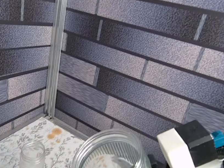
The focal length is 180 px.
Going straight from the surface at column 3, row 122 to the surface at column 22, row 16 covers 37.6 cm.
In this photo, of the surface at column 3, row 122 and the surface at column 41, row 75, the more distant one is the surface at column 41, row 75.
Between the surface at column 24, row 71 and the surface at column 63, row 121, the lens is nearest to the surface at column 24, row 71.
